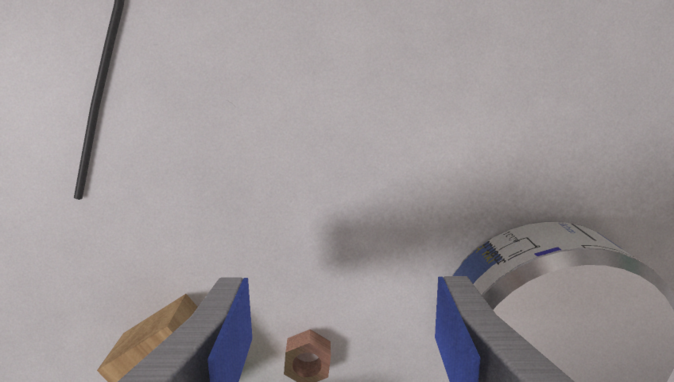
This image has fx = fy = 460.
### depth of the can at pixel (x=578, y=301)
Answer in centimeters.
Around 16 cm.

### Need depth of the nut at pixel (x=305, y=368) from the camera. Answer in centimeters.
I'd say 20 cm.

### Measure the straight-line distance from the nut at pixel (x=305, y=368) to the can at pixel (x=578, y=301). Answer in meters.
0.11 m

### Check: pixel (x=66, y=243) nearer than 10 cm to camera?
no

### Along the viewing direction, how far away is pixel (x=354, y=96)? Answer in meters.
Depth: 0.17 m.

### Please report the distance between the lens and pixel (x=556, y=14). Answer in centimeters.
About 17 cm.

